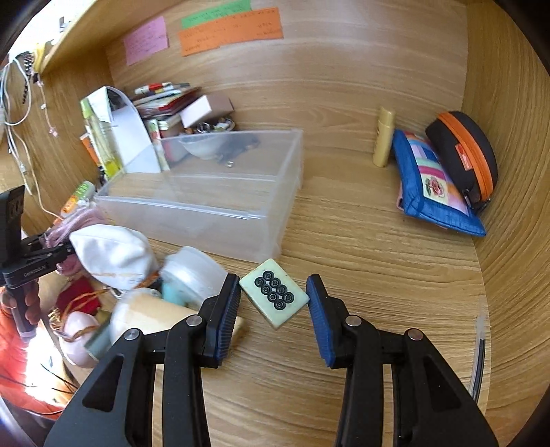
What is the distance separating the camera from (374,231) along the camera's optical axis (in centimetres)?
22.9

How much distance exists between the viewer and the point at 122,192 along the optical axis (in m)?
0.264

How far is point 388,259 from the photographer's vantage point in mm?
202

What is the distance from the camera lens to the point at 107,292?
19.9cm

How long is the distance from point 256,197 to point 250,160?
62 mm

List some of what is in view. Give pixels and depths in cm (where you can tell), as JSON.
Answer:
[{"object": "black case", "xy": [463, 155]}, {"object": "pale green tile", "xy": [274, 292], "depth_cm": 10.9}, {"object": "blue pouch", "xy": [433, 185], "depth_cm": 18.5}, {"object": "desk", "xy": [361, 247], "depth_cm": 21.7}, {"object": "yellow tube", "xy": [384, 136], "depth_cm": 27.2}]

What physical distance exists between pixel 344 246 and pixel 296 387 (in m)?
0.150

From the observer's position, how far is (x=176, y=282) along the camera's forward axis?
0.473ft

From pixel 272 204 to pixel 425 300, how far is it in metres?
0.177

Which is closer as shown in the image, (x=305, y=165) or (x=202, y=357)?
(x=202, y=357)

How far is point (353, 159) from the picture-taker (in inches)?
13.34

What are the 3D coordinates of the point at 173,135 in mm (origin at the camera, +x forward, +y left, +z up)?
(346, 187, 177)

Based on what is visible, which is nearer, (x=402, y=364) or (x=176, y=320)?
(x=402, y=364)

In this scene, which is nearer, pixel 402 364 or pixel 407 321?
pixel 402 364

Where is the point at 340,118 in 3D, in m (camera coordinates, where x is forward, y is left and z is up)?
(0.326, -0.121, 0.193)

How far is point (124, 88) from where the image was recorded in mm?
368

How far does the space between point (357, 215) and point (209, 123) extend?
0.973ft

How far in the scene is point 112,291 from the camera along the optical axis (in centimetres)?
19.0
